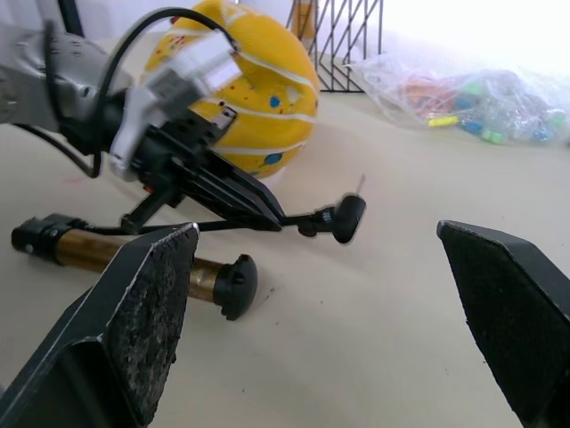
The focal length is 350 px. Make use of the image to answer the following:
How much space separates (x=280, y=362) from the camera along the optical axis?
0.711ft

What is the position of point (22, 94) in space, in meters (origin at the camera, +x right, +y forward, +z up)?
(-0.160, 0.208, 0.070)

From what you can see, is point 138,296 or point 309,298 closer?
point 138,296

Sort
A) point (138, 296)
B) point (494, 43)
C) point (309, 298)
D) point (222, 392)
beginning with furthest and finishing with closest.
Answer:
point (494, 43), point (309, 298), point (222, 392), point (138, 296)

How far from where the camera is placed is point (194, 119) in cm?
23.0

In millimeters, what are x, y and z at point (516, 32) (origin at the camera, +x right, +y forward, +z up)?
(423, 632, 325)

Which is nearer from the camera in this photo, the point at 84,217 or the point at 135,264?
the point at 135,264

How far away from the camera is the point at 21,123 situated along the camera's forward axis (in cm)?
22.7

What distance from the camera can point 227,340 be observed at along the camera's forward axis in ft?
0.745

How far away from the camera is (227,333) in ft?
0.757

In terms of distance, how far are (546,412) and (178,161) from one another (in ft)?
0.653

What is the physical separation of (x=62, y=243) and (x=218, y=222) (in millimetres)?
111

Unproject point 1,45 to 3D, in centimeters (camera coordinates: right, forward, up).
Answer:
(-16.7, 20.2, 9.6)

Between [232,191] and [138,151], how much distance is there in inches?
2.42

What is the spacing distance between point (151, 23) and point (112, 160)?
8.4cm

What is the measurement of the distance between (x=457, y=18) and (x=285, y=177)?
1.859 feet

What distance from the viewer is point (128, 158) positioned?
20.9cm

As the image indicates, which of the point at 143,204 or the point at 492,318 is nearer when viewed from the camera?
the point at 492,318

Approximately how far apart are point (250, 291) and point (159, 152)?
10.4 centimetres

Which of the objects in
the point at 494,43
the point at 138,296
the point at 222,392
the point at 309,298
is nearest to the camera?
the point at 138,296

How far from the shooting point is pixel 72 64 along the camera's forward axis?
0.207 metres

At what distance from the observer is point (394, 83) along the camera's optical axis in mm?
555

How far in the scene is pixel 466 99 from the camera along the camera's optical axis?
52.1 cm
